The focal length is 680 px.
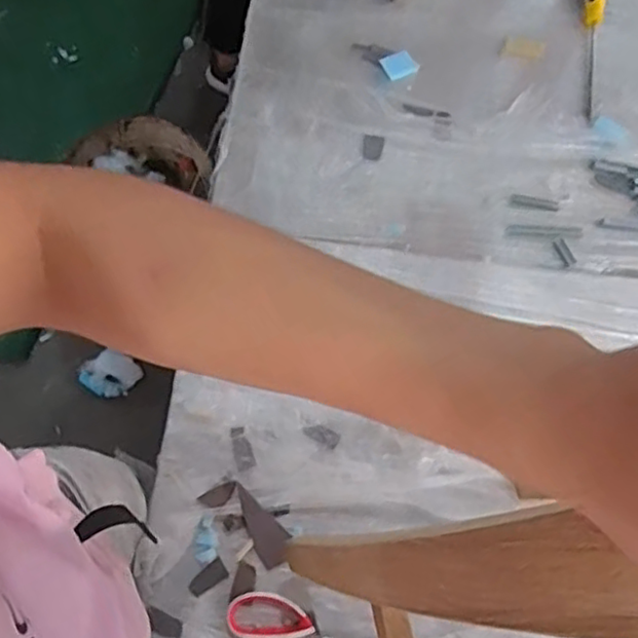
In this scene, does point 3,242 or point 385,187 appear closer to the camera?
point 3,242

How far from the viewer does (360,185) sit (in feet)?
3.03

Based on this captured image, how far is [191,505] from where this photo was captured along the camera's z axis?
0.78 m

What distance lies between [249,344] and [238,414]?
56.2 cm

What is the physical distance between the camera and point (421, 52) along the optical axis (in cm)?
101.3

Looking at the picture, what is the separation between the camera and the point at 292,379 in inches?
10.00

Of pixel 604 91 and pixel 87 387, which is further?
pixel 87 387

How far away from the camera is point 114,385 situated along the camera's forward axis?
141.4 centimetres

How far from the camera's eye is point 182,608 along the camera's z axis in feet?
2.45

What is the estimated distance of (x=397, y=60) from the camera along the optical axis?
3.276 ft

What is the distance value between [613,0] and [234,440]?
2.917ft

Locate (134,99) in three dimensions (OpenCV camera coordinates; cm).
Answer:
(-47.9, -56.9, 173.1)

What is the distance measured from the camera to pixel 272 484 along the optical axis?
2.552 ft

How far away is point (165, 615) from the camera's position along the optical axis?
29.19 inches

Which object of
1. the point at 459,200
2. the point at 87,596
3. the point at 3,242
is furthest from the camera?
the point at 459,200

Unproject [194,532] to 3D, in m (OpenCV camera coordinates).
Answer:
(-0.141, 0.241, 0.763)

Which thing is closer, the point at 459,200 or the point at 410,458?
the point at 410,458

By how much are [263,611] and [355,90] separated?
707 millimetres

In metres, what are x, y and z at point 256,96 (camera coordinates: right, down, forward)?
(-0.090, -0.319, 0.962)

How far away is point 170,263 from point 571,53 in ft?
3.13

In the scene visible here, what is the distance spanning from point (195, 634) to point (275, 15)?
2.827ft

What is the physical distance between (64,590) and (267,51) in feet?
2.69

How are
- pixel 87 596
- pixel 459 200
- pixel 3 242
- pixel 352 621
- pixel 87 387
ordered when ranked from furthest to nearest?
pixel 87 387
pixel 459 200
pixel 352 621
pixel 87 596
pixel 3 242
